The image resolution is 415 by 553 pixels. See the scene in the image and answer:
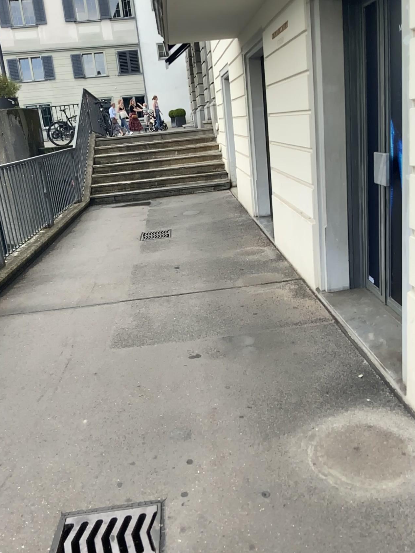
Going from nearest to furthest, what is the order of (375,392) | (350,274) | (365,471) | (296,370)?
1. (365,471)
2. (375,392)
3. (296,370)
4. (350,274)

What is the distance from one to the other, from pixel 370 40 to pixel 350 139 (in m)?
0.67

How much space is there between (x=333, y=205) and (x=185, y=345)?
4.92 ft

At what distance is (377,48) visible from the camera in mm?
3165

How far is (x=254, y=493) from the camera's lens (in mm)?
2078

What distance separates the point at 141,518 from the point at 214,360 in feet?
4.16

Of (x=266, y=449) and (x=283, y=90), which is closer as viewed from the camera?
(x=266, y=449)

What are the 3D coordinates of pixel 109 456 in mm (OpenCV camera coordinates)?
(-448, 821, 2416)

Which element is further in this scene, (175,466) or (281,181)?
(281,181)

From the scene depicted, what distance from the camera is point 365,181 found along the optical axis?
3698mm

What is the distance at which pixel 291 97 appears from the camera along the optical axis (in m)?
4.19

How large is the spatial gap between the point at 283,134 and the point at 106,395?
282 centimetres

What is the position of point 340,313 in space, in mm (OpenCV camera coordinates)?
(923, 259, 3616)

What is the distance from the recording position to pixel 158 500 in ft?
6.91

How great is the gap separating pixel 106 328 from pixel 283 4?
2.83m

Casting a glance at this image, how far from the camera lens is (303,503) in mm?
1992

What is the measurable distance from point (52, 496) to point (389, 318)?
7.69 ft

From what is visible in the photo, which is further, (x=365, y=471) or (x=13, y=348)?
(x=13, y=348)

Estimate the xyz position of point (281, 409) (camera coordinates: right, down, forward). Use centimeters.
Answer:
(37, 66, 262)

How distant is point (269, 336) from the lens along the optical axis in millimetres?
3477

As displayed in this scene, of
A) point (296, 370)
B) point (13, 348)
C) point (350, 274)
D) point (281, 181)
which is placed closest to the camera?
point (296, 370)

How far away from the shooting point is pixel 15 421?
277 cm

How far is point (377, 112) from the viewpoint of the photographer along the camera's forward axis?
3321 mm
